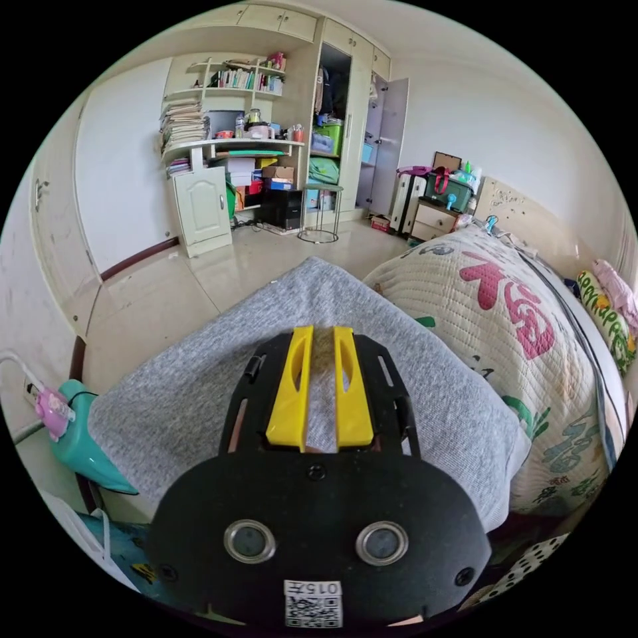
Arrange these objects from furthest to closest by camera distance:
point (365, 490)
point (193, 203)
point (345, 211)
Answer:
1. point (345, 211)
2. point (193, 203)
3. point (365, 490)

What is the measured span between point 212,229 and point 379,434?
1757 millimetres

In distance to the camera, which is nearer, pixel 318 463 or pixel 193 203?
pixel 318 463

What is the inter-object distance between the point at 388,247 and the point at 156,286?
6.802 ft

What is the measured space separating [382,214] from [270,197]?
1571mm

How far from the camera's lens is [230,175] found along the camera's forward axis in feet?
4.016

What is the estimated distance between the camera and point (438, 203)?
1.533 meters

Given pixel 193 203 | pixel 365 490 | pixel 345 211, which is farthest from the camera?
pixel 345 211

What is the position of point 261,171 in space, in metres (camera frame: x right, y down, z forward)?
(-0.631, -1.581, 1.479)

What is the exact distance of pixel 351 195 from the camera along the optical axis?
2094 millimetres

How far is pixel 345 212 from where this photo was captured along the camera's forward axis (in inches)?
89.39

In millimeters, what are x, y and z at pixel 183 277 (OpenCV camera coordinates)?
(-984, -339, 1085)

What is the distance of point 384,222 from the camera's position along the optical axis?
6.915 feet

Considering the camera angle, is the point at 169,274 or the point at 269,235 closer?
the point at 169,274

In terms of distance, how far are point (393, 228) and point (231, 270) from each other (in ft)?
6.373

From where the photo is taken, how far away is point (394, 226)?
2.036m

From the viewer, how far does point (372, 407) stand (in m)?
0.072

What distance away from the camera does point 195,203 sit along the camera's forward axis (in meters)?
1.026

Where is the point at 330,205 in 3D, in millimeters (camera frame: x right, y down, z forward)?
(100, -1517, 2076)

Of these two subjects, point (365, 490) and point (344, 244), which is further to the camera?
point (344, 244)

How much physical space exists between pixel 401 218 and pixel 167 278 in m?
2.441

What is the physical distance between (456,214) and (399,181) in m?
0.746

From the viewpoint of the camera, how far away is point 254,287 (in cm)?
106.8
